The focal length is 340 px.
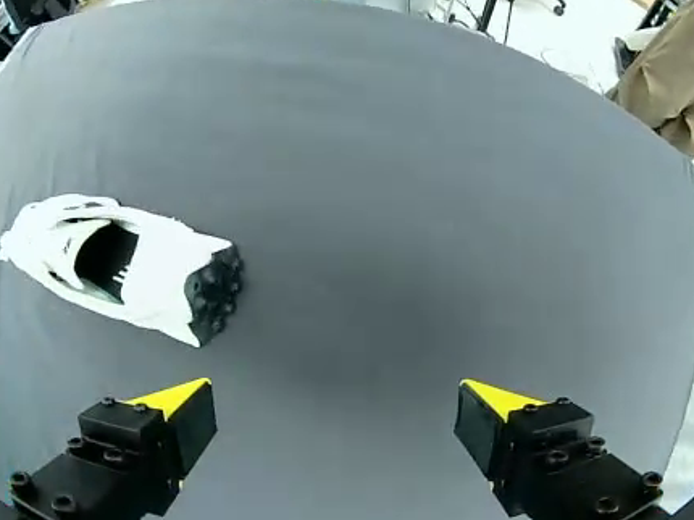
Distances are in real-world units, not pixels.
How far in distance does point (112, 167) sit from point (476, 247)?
39.1cm

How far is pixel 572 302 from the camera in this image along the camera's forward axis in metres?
0.26

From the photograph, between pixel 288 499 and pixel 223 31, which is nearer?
pixel 288 499

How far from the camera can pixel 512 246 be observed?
27.5cm

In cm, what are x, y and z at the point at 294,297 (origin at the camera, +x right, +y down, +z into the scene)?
(-4.2, 3.1, 27.1)

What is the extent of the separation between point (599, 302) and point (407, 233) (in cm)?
20.3

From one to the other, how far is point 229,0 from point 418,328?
1.646ft

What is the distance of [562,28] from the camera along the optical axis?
133.4 cm

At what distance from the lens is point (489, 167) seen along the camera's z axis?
293mm

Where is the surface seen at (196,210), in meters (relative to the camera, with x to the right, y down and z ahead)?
(-0.140, -0.046, 0.293)

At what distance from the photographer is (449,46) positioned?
0.33 meters

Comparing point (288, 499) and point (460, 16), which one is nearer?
point (288, 499)

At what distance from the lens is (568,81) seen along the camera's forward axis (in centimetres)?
32.2

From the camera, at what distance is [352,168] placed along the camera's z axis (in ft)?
0.97

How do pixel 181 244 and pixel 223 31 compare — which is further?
pixel 223 31

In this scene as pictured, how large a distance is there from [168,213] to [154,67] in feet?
0.77

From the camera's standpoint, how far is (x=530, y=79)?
32.1 centimetres

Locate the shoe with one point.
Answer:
(123, 267)
